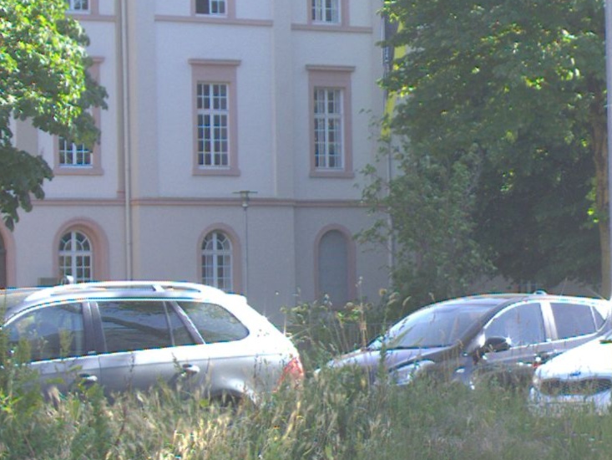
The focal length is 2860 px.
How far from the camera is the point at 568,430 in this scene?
19.2 meters

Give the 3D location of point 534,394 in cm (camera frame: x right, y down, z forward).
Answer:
(156, 111, 1943)

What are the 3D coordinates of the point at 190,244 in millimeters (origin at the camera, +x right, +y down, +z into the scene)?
(-3165, 389, 78833)

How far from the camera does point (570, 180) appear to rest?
242 feet

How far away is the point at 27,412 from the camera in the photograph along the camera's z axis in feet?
55.1

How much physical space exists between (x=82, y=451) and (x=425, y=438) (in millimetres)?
2535

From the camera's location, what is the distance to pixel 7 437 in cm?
1651

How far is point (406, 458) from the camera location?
1764 cm

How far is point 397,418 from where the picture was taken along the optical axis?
1831cm

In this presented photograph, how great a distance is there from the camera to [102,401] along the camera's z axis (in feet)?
57.4

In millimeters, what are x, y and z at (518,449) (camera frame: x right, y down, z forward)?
(1335, 1367, 17977)

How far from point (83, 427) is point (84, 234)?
6116cm

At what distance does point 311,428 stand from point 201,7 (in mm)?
61903

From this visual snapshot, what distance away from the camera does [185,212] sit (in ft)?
259

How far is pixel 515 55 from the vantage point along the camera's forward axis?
45788 mm
